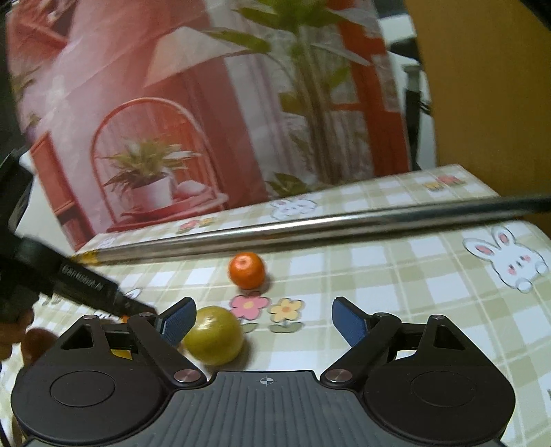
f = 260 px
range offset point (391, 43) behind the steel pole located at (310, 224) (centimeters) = 29.2
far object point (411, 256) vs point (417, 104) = point (417, 104)
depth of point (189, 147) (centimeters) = 62.9
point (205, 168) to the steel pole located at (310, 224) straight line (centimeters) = 46.2
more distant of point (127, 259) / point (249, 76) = point (249, 76)
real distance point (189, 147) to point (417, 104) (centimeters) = 74.0
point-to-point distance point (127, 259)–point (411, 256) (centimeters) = 43.0
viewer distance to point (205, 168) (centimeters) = 65.9
